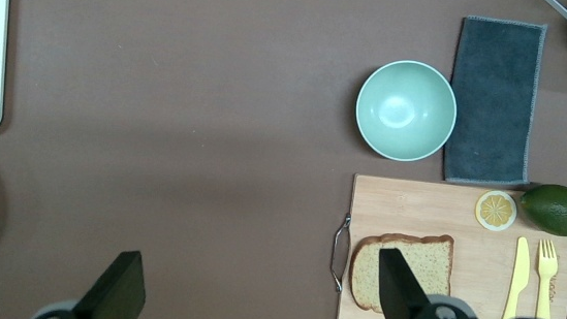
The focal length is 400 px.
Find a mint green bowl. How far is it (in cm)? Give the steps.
Location: (406, 100)
Opposite edges: (406, 60), (406, 160)
Size in the image = 160 - 60 = 100 px
Physical size ~ 13.5 cm
Distance = focal length * physical size / size in the image = 400 * 13.5 / 100 = 54.0 cm
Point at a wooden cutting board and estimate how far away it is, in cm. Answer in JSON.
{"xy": [387, 205], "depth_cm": 57.3}
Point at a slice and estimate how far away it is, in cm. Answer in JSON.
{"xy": [429, 255], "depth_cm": 57.2}
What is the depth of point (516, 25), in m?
0.57
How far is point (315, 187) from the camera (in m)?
0.58
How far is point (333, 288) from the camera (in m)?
0.59
